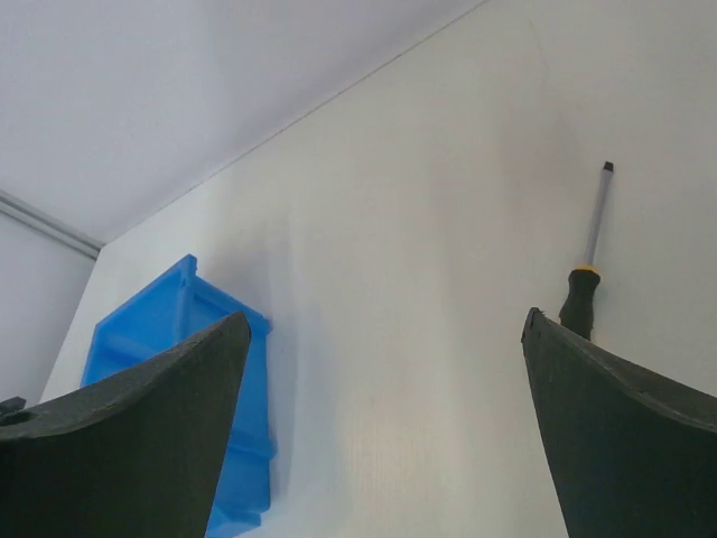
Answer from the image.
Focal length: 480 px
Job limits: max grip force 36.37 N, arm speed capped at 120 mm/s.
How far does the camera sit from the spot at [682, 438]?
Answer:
66 millimeters
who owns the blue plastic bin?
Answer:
Can't tell from a photo.
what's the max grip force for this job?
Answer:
36.37 N
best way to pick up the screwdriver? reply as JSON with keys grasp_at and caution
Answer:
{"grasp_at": "handle", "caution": "keep the tip pointed away from people"}
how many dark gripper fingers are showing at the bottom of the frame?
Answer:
There are two gripper fingers in view.
